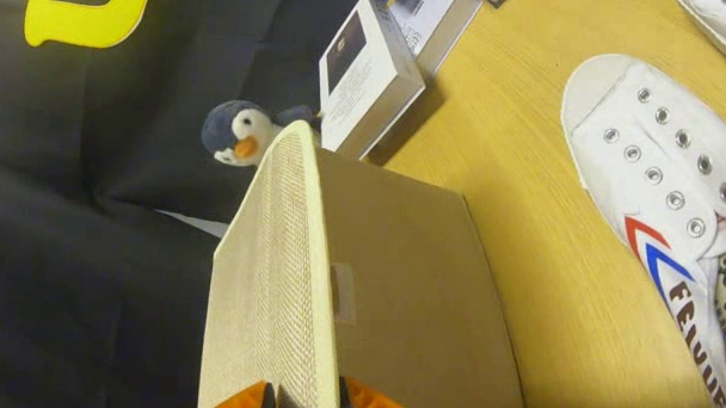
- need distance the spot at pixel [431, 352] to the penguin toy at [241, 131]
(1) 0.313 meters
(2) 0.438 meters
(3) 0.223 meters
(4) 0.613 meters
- (2)
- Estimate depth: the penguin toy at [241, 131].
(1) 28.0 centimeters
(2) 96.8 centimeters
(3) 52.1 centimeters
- (3)
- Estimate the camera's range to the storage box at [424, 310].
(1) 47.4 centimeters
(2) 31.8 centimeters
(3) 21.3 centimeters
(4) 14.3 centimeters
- (3)
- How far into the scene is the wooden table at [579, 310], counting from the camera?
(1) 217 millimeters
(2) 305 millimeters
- (1)
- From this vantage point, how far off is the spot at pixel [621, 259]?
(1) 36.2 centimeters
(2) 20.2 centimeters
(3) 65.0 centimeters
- (2)
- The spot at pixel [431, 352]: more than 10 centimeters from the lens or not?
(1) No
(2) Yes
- (2)
